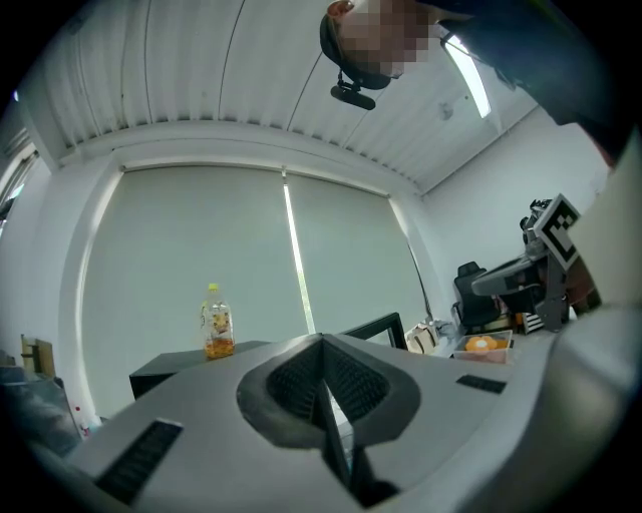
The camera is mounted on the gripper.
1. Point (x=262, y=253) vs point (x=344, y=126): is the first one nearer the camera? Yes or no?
Yes
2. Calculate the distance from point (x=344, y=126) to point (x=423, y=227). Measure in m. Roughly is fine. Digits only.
1.9
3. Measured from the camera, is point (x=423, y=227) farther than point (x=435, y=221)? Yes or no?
No
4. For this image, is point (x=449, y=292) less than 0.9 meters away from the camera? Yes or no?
No
